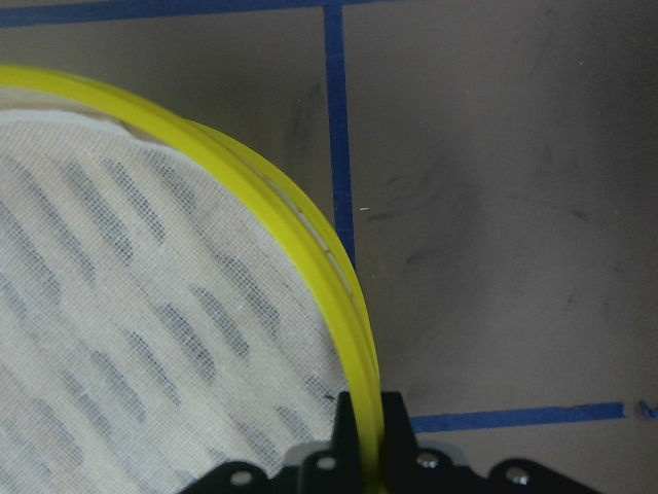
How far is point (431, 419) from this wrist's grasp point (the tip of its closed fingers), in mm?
128

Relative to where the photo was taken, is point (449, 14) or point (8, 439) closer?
point (8, 439)

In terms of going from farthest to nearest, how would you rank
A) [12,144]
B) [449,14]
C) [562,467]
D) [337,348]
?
[562,467], [449,14], [12,144], [337,348]

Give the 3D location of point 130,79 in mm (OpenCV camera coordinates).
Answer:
(-110, -88, 254)

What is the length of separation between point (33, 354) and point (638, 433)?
31.2 cm

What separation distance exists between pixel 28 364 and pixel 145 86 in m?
0.154

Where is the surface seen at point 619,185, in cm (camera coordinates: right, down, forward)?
(15.8, -3.2, 26.3)

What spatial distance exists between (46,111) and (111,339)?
78mm

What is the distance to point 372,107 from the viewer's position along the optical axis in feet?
0.845

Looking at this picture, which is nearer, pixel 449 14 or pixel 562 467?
pixel 449 14

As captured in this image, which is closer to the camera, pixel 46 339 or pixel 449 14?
pixel 46 339

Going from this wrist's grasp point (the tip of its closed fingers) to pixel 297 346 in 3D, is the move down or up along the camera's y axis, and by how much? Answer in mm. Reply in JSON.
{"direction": "up", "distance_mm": 25}

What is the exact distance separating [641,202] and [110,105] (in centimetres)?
26.9

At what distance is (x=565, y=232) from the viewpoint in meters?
0.265

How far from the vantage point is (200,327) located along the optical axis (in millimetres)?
166

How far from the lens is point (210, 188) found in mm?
156

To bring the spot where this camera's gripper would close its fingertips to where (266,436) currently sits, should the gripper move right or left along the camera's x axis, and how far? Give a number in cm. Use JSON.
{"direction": "left", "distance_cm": 3.5}

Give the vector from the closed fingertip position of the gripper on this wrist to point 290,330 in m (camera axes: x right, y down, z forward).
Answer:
(-0.026, -0.031, 0.001)

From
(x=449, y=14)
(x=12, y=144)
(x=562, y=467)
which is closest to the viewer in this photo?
(x=12, y=144)

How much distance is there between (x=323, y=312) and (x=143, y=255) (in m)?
0.074

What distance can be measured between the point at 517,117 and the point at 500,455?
19.2cm

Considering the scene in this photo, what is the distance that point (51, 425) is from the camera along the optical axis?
172 millimetres

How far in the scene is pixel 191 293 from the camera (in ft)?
0.537

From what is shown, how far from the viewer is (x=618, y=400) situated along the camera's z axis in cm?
27.3

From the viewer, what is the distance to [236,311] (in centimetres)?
16.3

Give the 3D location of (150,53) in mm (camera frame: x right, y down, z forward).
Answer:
(-99, -102, 253)

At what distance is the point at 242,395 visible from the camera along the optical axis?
168mm
